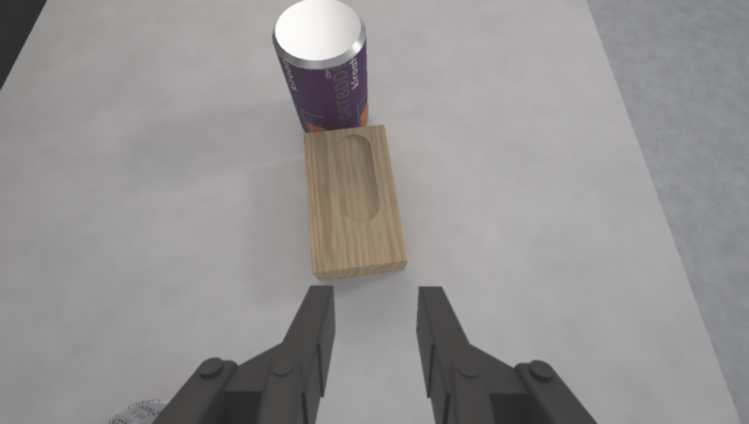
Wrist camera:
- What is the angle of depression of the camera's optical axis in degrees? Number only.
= 69
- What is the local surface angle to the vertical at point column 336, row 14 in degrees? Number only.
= 90
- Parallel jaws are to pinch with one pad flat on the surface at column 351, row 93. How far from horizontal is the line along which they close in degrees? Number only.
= 0
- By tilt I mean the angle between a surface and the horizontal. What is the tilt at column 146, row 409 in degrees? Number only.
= 66
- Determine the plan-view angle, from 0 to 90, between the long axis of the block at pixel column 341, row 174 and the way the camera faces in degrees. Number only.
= 8
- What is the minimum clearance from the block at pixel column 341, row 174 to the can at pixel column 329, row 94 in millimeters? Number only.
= 7
